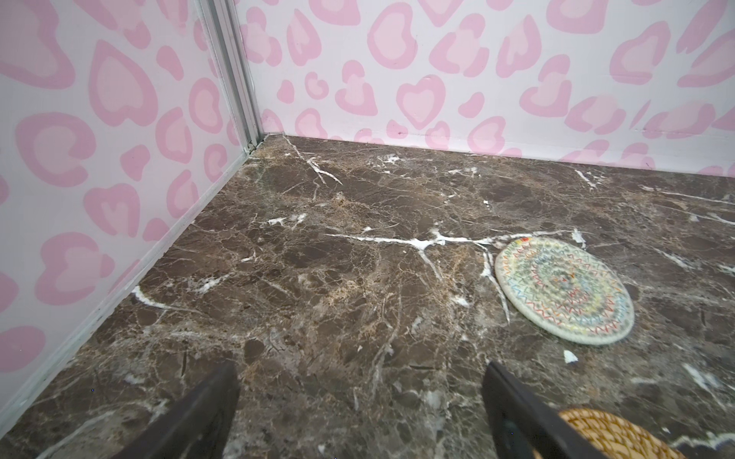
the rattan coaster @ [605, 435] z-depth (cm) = 15.7
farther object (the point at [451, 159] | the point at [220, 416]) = point at [451, 159]
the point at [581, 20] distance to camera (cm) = 31.6
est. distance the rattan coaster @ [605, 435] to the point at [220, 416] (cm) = 21.8
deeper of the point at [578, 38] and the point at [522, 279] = point at [578, 38]
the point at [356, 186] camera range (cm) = 34.1
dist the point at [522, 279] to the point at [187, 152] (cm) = 43.3
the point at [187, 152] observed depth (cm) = 36.1
